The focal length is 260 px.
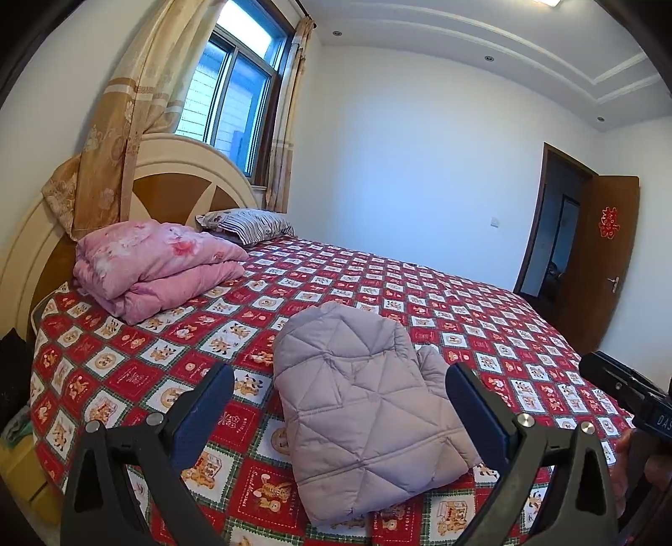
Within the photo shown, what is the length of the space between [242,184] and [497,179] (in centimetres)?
226.5

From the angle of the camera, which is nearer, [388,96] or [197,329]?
[197,329]

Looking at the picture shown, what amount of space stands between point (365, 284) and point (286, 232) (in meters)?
0.827

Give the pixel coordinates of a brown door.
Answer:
(605, 261)

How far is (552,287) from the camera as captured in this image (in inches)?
128.70

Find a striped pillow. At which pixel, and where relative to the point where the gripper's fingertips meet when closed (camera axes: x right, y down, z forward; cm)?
(252, 223), offset (-45.4, -38.5, 115.2)

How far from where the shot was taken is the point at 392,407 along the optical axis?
0.293 meters

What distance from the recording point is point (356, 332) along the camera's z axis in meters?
0.398

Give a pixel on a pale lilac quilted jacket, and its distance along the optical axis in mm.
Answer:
[361, 403], 296 mm

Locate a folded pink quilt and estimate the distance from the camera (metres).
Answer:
(156, 265), 0.540 metres

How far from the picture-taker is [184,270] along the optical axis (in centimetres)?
64.1

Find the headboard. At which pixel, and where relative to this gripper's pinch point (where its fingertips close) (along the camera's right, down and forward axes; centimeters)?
[177,189], offset (-78.2, -51.8, 87.3)

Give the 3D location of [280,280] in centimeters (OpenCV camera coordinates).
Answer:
(-21.5, -3.3, 93.7)

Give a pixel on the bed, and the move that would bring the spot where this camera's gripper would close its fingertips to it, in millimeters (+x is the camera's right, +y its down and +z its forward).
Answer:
(483, 319), offset (586, 88, 791)

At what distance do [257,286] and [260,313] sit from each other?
18.5 centimetres

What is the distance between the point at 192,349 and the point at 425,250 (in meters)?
2.264

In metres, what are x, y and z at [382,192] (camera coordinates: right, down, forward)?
(0.413, -0.907, 2.267)

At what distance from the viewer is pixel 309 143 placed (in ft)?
7.272

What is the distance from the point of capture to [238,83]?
1.275 m

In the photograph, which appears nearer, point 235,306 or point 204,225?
point 235,306

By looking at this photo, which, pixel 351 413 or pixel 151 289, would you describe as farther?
pixel 151 289

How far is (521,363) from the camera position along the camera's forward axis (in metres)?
0.625

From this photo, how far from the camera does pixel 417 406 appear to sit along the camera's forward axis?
0.297 metres
